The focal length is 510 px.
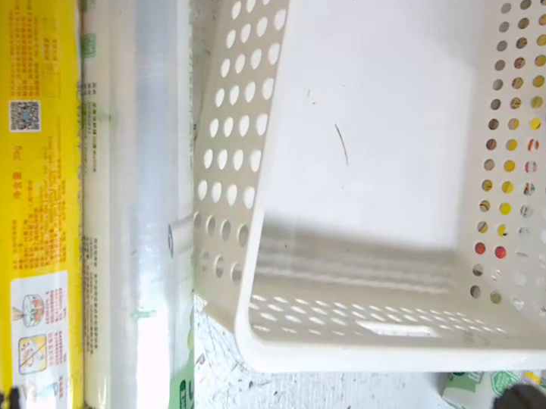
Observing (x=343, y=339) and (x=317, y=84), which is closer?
(x=343, y=339)

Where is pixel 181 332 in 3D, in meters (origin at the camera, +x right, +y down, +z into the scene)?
(-0.039, 0.049, 0.225)

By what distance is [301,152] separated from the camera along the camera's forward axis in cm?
31.5

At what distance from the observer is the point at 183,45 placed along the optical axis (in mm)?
210

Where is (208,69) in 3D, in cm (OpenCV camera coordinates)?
(-3.5, -7.0, 26.9)

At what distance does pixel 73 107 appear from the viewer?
0.20 metres

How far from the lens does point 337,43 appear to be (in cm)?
32.5

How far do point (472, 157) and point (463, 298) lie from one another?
10.2 cm

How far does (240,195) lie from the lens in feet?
0.74

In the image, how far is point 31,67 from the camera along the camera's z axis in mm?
179

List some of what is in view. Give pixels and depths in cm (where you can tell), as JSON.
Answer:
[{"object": "clear roll", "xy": [136, 142]}, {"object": "yellow roll", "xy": [23, 142], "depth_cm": 18.2}, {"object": "basket", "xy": [384, 64], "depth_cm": 35.4}]

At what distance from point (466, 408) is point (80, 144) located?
13.85 inches

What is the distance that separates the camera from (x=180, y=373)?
226 mm

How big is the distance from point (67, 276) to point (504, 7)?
0.39 meters

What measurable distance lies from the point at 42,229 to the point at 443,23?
0.33 meters

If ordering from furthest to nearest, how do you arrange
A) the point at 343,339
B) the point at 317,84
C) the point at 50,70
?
1. the point at 317,84
2. the point at 343,339
3. the point at 50,70

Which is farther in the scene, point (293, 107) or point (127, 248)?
point (293, 107)

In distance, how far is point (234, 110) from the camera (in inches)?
9.46
